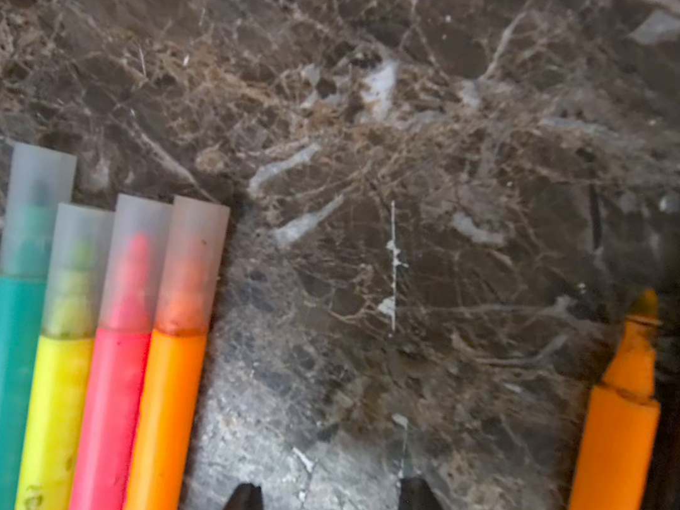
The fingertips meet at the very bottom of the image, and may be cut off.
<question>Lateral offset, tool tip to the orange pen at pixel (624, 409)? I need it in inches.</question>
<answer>About 2.9in right.</answer>
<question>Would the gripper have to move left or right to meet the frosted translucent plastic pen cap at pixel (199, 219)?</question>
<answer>I'm going with left.</answer>
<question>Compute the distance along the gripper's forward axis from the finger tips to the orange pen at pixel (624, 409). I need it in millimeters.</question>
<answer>Roughly 19mm ahead of the tips.</answer>
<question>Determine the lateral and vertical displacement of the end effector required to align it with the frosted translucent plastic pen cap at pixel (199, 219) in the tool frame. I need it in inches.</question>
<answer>The gripper should go 1.4in left and 1.8in up.</answer>
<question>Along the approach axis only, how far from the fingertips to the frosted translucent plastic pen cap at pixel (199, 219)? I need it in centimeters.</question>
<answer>4.5cm.</answer>
